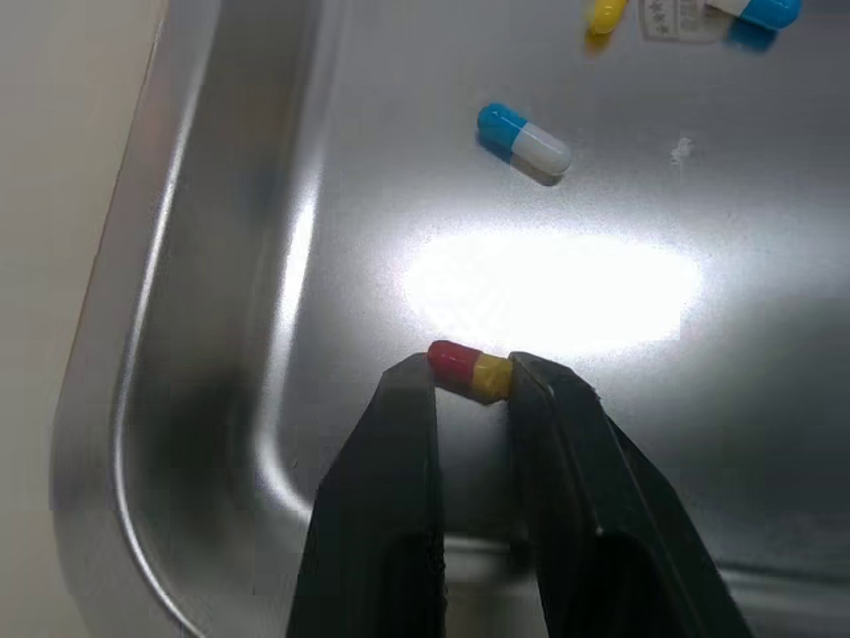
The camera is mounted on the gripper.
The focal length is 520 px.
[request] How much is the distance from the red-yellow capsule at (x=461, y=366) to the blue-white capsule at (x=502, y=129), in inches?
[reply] About 2.0 inches
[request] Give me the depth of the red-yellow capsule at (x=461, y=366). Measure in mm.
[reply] About 95 millimeters
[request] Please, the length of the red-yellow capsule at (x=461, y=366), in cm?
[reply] About 1.5 centimeters
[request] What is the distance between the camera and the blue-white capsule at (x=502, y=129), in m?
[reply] About 0.109 meters
